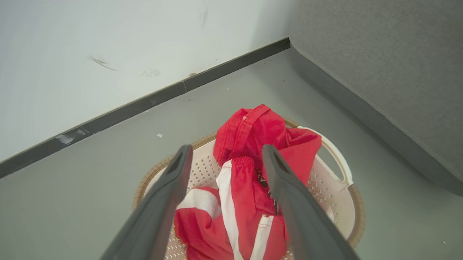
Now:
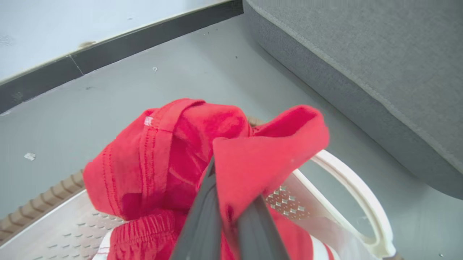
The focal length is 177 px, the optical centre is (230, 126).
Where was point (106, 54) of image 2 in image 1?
[201, 80]
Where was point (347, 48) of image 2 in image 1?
[357, 79]
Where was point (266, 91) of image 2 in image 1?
[306, 106]
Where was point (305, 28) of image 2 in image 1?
[330, 65]
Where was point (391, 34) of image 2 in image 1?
[382, 71]
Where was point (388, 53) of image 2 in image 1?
[382, 82]
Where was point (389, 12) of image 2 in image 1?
[380, 58]
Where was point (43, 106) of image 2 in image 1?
[164, 109]
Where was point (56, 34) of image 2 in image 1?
[179, 69]
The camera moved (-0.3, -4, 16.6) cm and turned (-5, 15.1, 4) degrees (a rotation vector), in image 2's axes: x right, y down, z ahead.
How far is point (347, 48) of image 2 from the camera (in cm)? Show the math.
Match in image 1: (357, 79)
Lens distortion: small
Corrected for the turn = (357, 79) rotated by (5, -15.1, -4) degrees = (295, 63)
Disparity in x = 295 - 347 = -52 px
Pixels from centre = 295 - 230 = 65 px
Depth = (focal length * move right - pixels from centre * move ahead) / disparity = (177 * (-0.3) - 65 * 16.6) / (-52) = (-53.1 - 1079) / (-52) = -1132.1 / (-52) = 21.8 cm
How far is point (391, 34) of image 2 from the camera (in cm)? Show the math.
Match in image 1: (382, 71)
Lens distortion: too large to triangulate
Estimated depth ~ 18.6 cm
